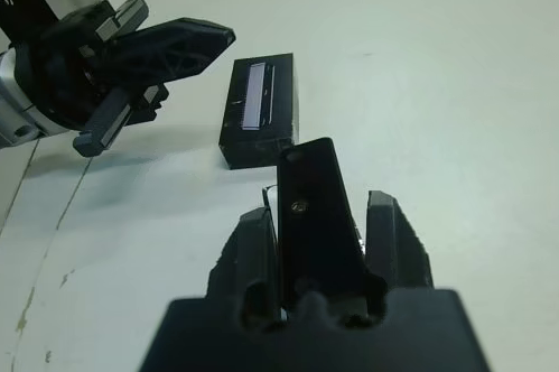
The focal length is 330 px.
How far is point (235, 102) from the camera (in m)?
0.264
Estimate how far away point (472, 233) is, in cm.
20.7
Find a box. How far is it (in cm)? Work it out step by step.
Pixel: (260, 126)
Opposite edges: (225, 111), (297, 111)
Size in the image = 297 - 225 = 72 px
Actual size: about 5.7 cm
Distance = focal length * actual size / size in the image = 330 * 5.7 / 72 = 26.1 cm
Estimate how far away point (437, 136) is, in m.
0.258
